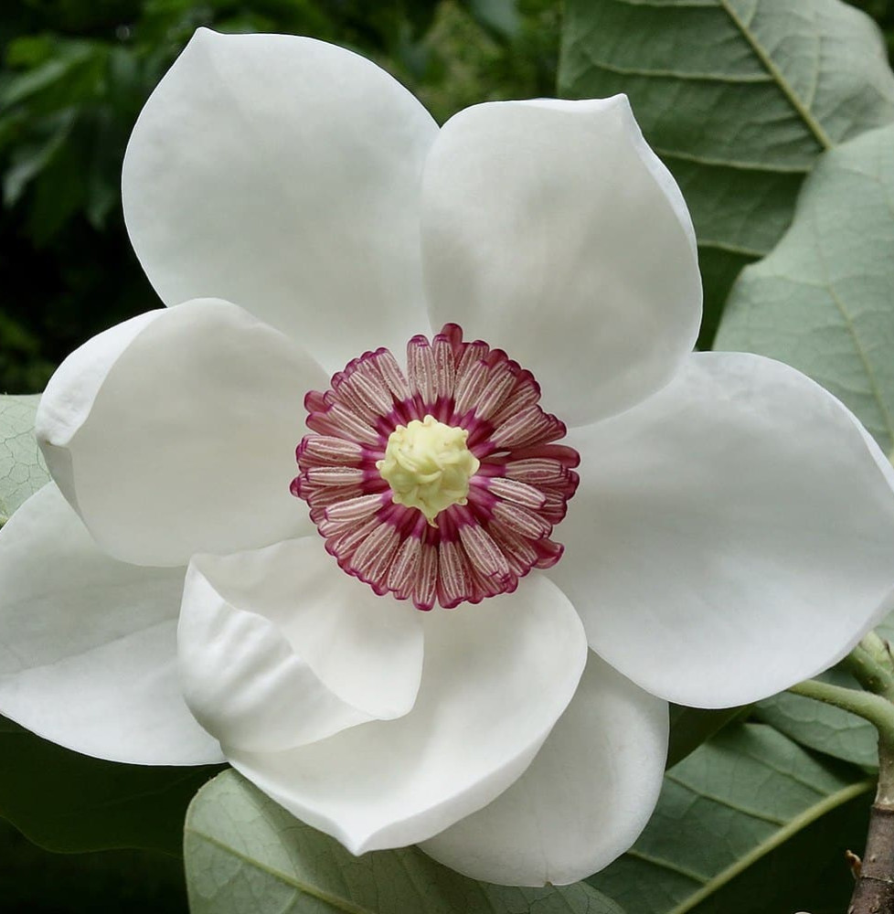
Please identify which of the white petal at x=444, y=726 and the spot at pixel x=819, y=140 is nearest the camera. The white petal at x=444, y=726.
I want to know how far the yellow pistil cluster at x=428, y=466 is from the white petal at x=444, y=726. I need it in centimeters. 2.7 cm.
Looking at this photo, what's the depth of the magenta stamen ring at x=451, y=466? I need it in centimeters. 20.0 cm.
